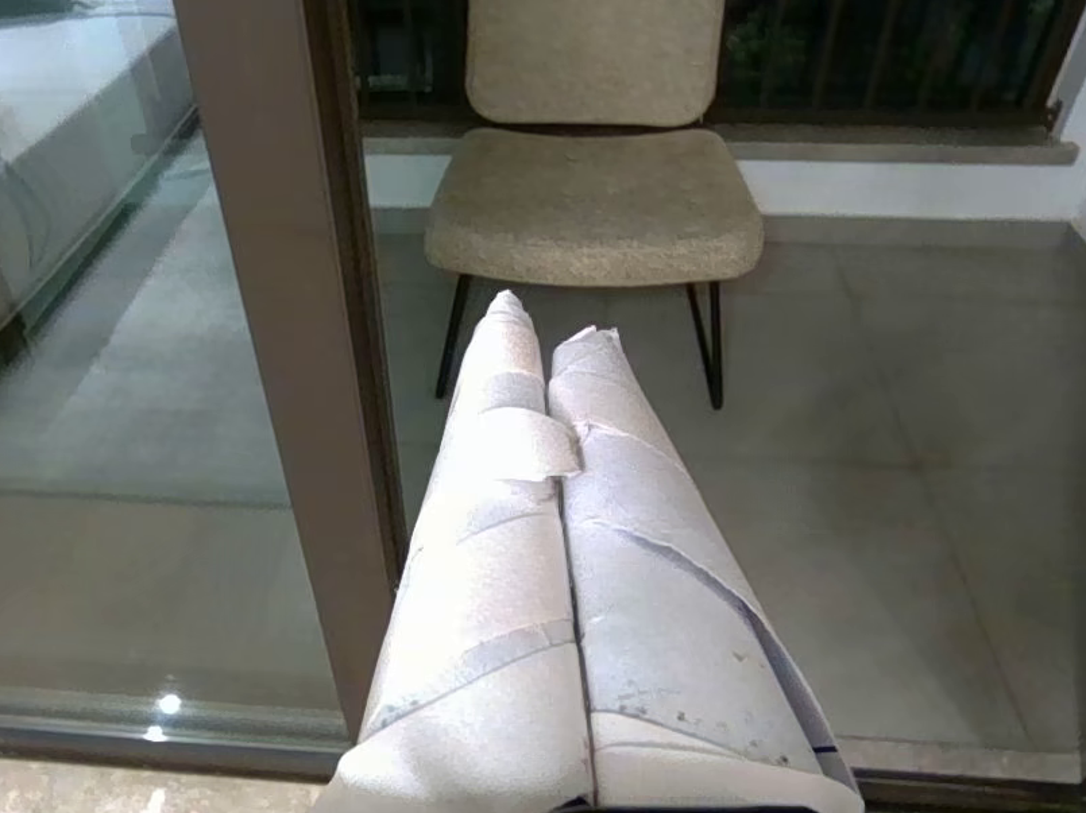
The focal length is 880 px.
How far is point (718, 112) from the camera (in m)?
2.025
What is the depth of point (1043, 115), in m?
2.016
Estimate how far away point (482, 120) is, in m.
1.990
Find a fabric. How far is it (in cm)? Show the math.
Location: (619, 211)
Endpoints: (431, 207), (756, 207)
Span in pixels = 756 - 431 = 325 px
Actual span ≈ 58.6 cm
Distance from the camera = focal length · actual span / span in pixels = 880 · 58.6 / 325 = 158.7 cm
